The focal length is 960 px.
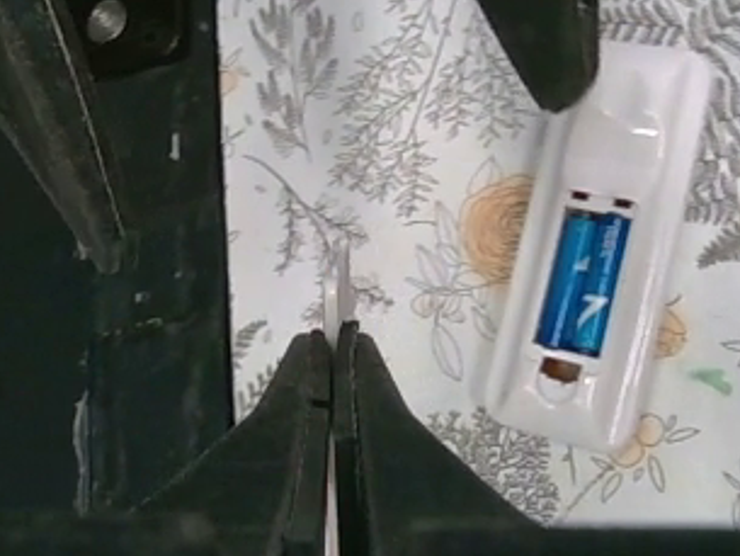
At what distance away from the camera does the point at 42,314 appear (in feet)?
1.32

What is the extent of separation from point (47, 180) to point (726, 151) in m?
0.24

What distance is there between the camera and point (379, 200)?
1.160 feet

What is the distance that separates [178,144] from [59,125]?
0.913 feet

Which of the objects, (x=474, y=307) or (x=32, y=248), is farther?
(x=32, y=248)

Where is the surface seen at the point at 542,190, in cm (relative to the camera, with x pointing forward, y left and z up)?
(31.3, -5.6, 2.9)

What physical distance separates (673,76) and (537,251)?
71mm

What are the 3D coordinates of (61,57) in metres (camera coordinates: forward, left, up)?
(0.120, 0.040, 0.028)

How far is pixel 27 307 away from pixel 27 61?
0.31 meters

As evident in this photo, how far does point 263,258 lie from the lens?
0.37 meters

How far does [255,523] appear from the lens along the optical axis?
0.258 ft

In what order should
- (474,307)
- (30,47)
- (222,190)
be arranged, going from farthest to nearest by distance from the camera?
1. (222,190)
2. (474,307)
3. (30,47)

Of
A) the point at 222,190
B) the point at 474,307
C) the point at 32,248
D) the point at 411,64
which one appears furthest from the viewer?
the point at 32,248

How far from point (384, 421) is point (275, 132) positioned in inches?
11.12

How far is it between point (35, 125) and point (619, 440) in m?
0.21

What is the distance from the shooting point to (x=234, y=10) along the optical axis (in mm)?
392

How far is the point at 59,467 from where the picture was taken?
0.39m

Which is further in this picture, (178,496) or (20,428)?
(20,428)

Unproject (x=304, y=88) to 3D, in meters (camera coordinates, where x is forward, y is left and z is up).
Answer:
(0.373, 0.026, 0.075)

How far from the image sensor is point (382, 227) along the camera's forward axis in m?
0.35

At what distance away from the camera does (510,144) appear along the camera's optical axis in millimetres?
339

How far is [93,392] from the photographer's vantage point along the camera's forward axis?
15.25 inches
